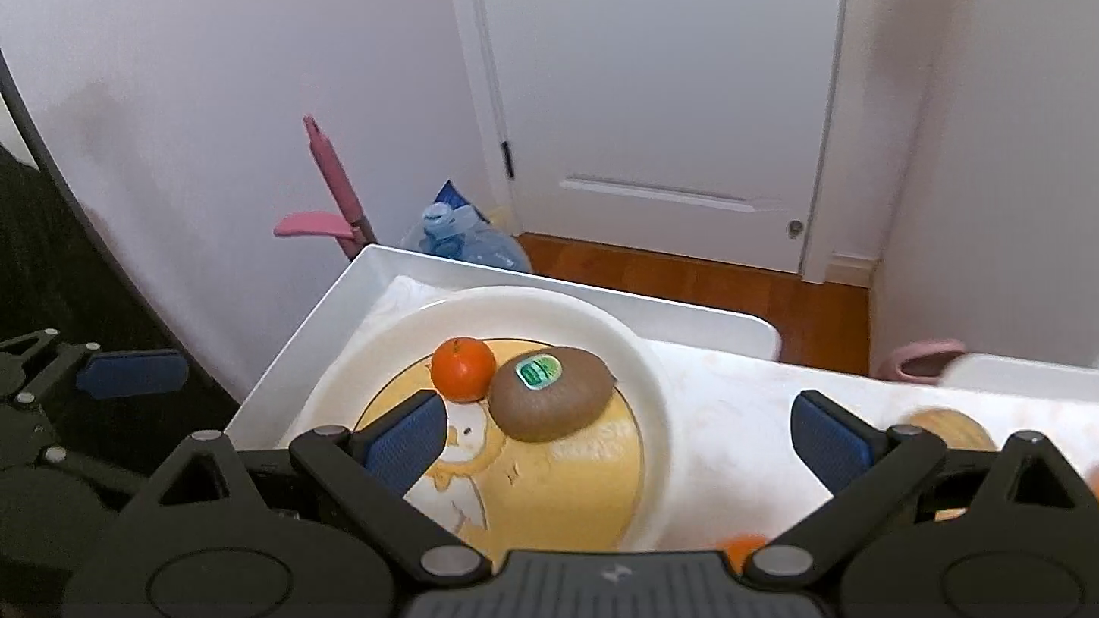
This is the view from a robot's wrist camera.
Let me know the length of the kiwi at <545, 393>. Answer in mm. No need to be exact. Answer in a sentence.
The overall length of the kiwi at <545, 393> works out to 64 millimeters.

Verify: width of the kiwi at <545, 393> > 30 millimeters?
Yes.

